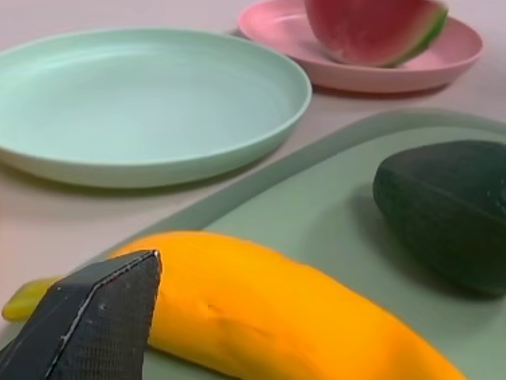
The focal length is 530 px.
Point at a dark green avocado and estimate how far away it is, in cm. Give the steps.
Position in the image: (465, 204)
Edges: (451, 279), (497, 143)
Size in the image = sqrt((497 - 451)**2 + (279 - 143)**2) = 144 px
True size ~ 5.6 cm
Depth = focal length * true size / size in the image = 530 * 5.6 / 144 = 20.6 cm
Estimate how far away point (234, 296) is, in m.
0.151
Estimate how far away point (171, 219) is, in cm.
23.7
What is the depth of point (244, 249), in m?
0.170
